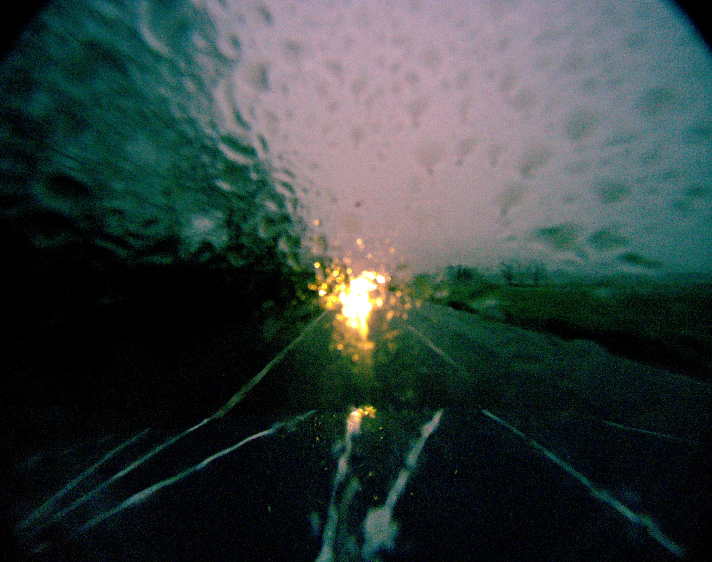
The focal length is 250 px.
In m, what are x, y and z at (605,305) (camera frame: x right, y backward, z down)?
(28.81, -29.10, 2.46)

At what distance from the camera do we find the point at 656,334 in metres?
13.6

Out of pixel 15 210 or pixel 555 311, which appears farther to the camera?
pixel 555 311

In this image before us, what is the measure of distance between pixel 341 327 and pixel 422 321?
3377 millimetres

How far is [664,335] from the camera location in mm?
13357

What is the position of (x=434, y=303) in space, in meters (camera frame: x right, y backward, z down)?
(5.76, -18.77, 1.47)

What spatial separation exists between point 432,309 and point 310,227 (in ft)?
55.1

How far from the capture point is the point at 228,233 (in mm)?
21028

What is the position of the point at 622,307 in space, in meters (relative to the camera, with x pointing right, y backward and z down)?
(27.81, -26.20, 2.51)

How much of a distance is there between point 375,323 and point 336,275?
6901 cm

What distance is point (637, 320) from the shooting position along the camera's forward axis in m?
18.4

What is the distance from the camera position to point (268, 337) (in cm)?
869

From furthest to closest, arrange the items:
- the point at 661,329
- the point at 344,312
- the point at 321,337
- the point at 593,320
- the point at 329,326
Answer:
1. the point at 593,320
2. the point at 661,329
3. the point at 344,312
4. the point at 329,326
5. the point at 321,337

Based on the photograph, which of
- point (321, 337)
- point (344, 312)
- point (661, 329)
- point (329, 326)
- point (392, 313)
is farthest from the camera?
point (661, 329)

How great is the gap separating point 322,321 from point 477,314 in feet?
27.2

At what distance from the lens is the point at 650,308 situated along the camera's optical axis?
26183mm

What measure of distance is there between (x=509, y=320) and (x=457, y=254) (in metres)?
11.0

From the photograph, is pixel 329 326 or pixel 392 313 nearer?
pixel 329 326

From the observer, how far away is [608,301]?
3488 centimetres

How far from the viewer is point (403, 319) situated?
33.5 feet

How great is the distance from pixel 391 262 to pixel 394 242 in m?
0.26

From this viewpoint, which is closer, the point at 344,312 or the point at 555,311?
the point at 344,312

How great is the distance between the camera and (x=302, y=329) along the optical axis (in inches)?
363
